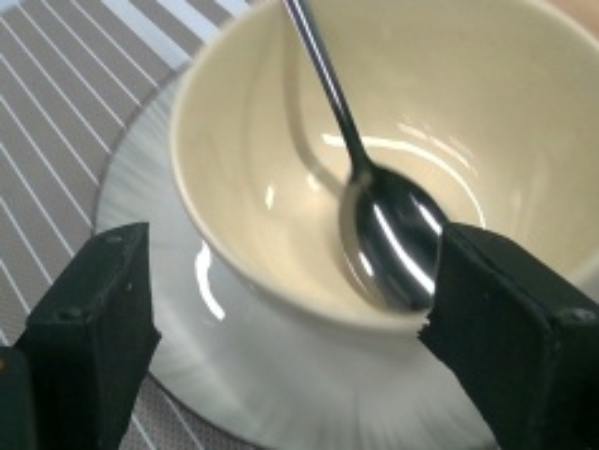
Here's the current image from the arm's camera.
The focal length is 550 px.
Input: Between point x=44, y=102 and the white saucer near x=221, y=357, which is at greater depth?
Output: point x=44, y=102
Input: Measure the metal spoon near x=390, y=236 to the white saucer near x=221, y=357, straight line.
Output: 6.8 cm
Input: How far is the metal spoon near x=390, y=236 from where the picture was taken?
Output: 17.3 cm
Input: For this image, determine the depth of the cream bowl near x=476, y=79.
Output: 18.4 cm
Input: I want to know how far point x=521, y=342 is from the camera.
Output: 7.5 cm
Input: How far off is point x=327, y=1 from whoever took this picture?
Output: 17.9 cm
